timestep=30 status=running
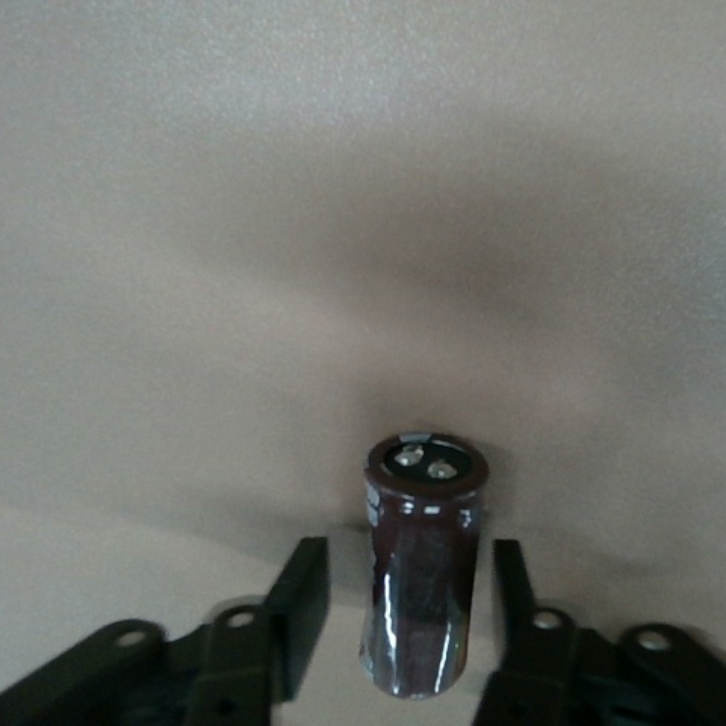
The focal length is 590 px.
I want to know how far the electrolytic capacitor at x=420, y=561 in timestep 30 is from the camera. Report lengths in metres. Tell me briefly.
About 0.135 m from the camera.
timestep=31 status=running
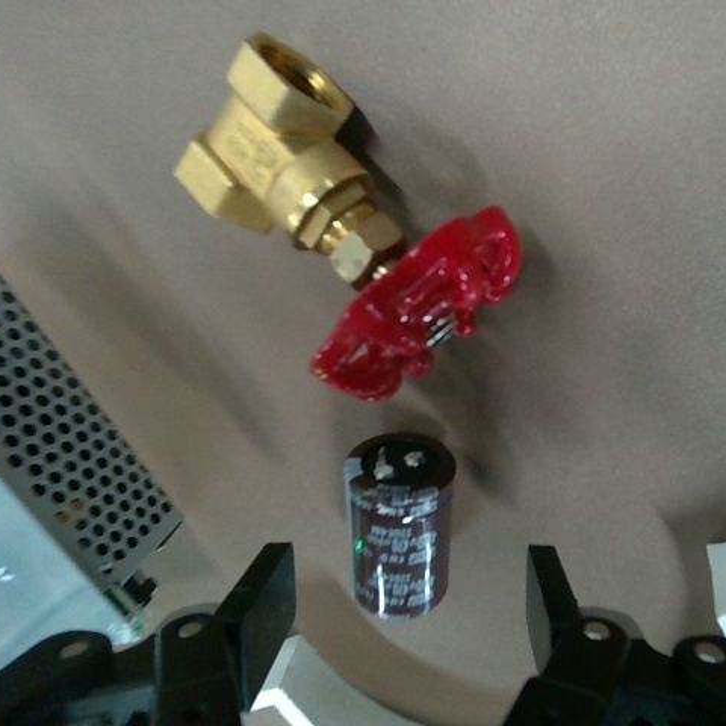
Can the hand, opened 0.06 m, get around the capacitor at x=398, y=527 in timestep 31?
Yes
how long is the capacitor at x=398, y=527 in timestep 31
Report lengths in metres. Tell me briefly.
Somewhere around 0.052 m.
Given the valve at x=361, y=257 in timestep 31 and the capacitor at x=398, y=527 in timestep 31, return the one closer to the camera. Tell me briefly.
Looks like the valve.
